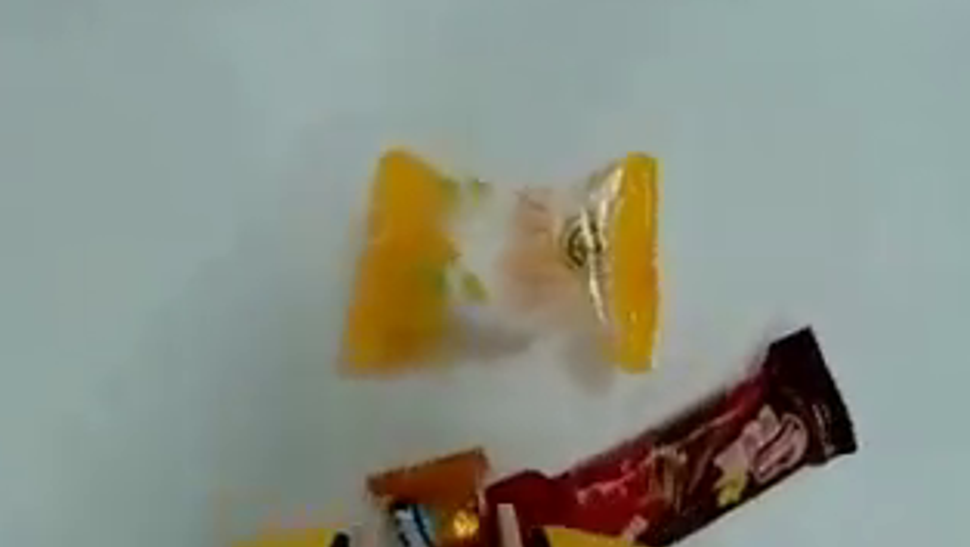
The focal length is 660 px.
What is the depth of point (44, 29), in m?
0.179
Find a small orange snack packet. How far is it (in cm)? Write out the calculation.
Location: (474, 267)
Endpoints: (359, 262), (656, 262)
Apparent size = 656 - 359 = 297 px
Real size ≈ 6.9 cm
Depth = focal length × real size / apparent size = 660 × 6.9 / 297 = 15.3 cm
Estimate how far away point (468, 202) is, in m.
0.146
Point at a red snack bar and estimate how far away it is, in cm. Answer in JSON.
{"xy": [659, 486], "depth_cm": 13.6}
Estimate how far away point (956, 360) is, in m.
0.161
